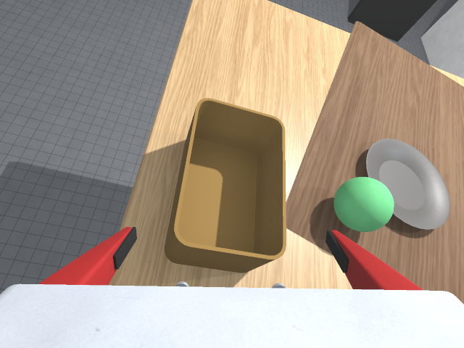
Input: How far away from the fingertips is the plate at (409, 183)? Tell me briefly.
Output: roughly 384 mm
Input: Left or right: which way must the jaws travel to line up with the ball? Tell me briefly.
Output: That's right.
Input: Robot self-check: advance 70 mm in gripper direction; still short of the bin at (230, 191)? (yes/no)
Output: yes
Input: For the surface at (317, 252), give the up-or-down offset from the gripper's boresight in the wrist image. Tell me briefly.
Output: Roughly 109 mm down.
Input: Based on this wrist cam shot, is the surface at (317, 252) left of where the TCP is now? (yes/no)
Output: no
